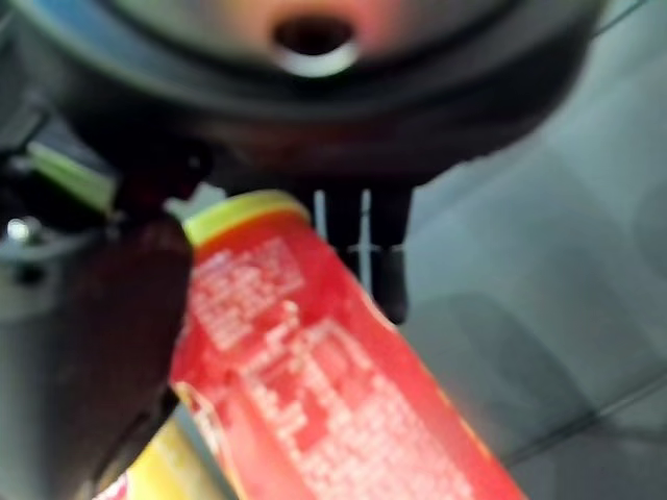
Estimate how far the surface at (157, 340) lies from the surface at (582, 425) in the physical scene. (in centimetres) Digits only.
26.8
Given the surface at (345, 374) and the surface at (47, 361), return the one farther from the camera.
surface at (345, 374)
How far from the surface at (345, 374) is the surface at (205, 270) in centimetres? Digits only.
4.6
please estimate depth for the surface at (157, 340)
(in centimetres) Digits only.
7.0
